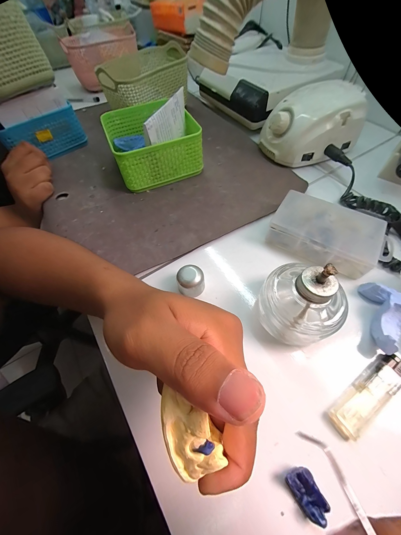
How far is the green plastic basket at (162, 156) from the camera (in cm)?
34.3
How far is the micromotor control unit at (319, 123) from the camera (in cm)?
33.9
